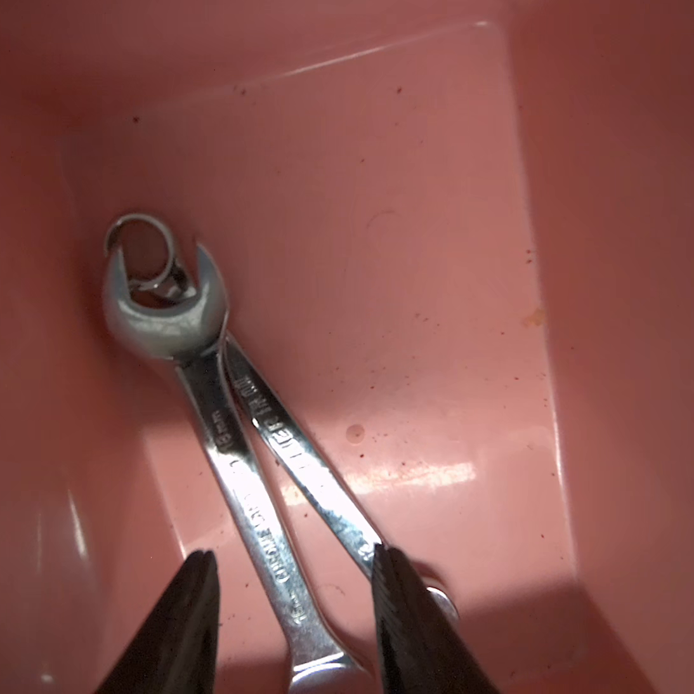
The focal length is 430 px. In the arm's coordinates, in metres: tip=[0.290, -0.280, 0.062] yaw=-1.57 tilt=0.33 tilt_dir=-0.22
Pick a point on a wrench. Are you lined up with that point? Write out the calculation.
Wrench: at (176, 333)
Spot straight below the gripper: (289, 471)
Gap right in the image ≈ -0.033 m
Gap up in the image ≈ 0.044 m
Image right, in the arm's axes = (cos(yaw), sin(yaw)) = (cos(-1.57), sin(-1.57)) = (0.001, -1.000)
Image up, in the arm's axes = (-sin(yaw), cos(yaw)) = (1.000, 0.001)
Move = gap right * image right + gap up * image up = -0.033 * (0.001, -1.000) + 0.044 * (1.000, 0.001) = (0.044, 0.033) m
Target = tip + move = (0.290, -0.280) + (0.044, 0.033) = (0.334, -0.247) m
Length of the move = sqrt(0.044^2 + 0.033^2) = 0.055 m
Lined up (within 0.02 m)? 0.055 >= 0.02, so no
